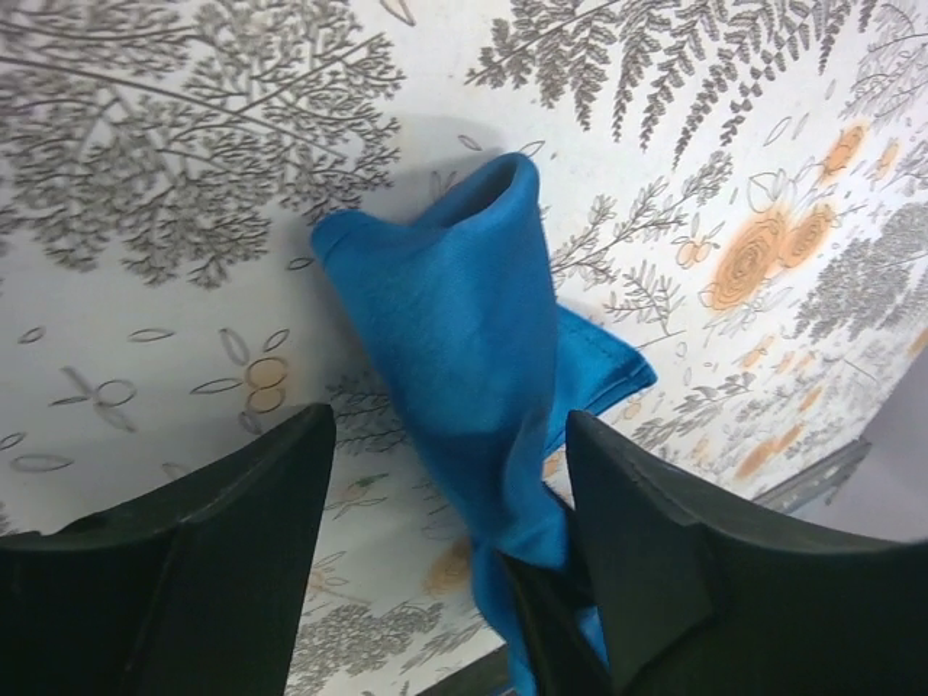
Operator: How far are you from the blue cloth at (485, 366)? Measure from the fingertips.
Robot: around 1.0 in
